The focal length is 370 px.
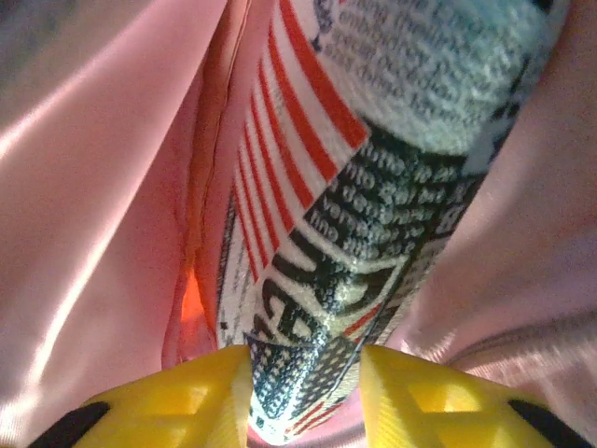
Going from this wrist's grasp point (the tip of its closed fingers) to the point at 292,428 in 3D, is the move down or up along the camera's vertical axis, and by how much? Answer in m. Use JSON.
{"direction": "down", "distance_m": 0.028}

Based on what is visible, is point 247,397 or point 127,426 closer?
point 127,426

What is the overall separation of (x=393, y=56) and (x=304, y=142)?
0.077 feet

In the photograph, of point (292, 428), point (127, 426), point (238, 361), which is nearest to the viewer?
point (127, 426)

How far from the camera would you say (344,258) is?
7.7cm

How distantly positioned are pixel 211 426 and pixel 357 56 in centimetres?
6.7

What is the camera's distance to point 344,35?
6.5cm

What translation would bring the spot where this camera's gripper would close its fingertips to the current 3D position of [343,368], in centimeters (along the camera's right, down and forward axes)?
(1.0, 0.3, 0.4)

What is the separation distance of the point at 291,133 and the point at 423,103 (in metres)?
0.028

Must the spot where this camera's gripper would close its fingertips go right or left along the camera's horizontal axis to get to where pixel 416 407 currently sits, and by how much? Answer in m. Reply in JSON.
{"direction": "right", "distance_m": 0.018}

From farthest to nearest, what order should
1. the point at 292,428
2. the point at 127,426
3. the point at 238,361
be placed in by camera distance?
the point at 292,428 > the point at 238,361 > the point at 127,426

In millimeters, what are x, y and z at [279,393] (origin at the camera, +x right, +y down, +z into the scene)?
(-6, 46, 101)

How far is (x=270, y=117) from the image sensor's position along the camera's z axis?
8.2 centimetres

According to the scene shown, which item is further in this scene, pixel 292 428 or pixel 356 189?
pixel 292 428

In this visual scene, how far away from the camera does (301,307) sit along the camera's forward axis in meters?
0.087

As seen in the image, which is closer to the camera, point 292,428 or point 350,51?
point 350,51

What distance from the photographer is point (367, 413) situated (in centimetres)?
8.0

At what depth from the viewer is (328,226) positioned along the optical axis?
0.077 m

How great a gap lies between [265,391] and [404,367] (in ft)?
0.149

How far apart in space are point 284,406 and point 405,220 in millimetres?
65

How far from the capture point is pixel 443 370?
74 mm

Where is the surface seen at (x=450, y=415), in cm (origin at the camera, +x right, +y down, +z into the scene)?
(2.4, 3.0, 5.9)

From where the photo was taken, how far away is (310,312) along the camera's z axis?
86 millimetres

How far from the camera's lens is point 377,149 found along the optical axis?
67 mm

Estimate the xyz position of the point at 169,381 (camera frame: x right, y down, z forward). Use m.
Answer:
(-0.026, 0.030, 0.072)

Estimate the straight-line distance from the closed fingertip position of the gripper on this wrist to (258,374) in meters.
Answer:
0.017

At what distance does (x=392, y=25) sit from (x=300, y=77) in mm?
20
